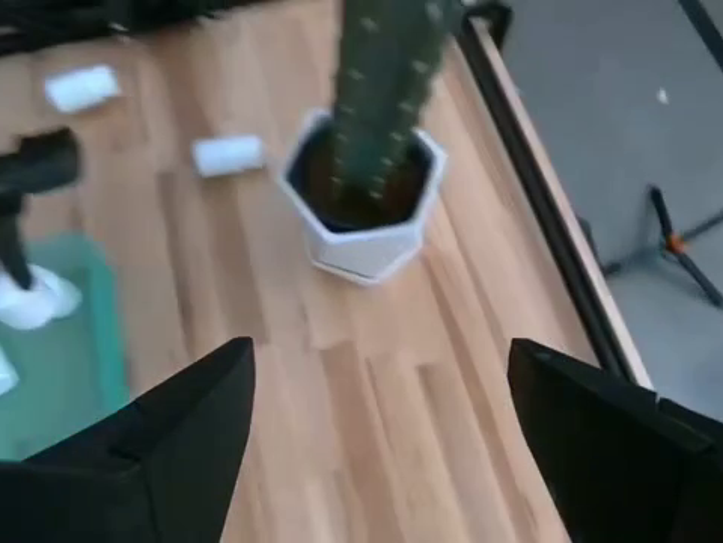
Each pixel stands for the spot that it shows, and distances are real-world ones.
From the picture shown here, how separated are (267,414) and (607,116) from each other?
1.58m

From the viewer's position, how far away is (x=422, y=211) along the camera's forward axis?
40.1cm

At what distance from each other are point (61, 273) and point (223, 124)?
25.0 centimetres

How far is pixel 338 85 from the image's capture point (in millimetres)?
300

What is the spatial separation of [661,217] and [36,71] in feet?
5.13

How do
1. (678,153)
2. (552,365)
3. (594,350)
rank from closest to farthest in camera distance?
1. (552,365)
2. (594,350)
3. (678,153)

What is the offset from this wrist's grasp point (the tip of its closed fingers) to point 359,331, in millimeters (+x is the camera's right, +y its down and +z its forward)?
(-9, 44, 402)

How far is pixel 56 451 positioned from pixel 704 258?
1763 mm

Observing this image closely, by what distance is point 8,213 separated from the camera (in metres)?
0.29

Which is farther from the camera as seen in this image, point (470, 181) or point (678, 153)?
point (678, 153)

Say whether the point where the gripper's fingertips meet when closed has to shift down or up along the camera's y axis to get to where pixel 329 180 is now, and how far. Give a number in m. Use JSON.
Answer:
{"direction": "up", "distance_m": 0.099}

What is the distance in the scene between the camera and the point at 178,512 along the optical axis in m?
0.07

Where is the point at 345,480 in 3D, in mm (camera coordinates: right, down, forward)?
(-15, 200, 465)

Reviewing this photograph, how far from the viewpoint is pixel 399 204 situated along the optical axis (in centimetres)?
41.7

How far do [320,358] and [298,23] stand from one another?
44.0 cm

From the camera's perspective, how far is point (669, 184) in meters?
1.54

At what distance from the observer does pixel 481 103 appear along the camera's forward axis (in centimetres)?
60.5

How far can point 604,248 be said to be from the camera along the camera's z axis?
1.47 meters

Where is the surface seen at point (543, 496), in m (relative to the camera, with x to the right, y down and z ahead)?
(0.172, 0.214, 0.467)

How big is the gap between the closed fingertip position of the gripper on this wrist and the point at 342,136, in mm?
249

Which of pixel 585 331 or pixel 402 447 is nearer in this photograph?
pixel 402 447

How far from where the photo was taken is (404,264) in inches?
21.09

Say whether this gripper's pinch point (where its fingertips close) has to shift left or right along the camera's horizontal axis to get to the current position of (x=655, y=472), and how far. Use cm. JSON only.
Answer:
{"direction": "right", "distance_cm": 3.3}

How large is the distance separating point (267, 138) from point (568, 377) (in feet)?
1.80

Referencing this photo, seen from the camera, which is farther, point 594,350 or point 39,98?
point 39,98

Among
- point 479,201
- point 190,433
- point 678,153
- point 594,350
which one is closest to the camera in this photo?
point 190,433

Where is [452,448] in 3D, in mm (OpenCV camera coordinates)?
(89, 173, 478)
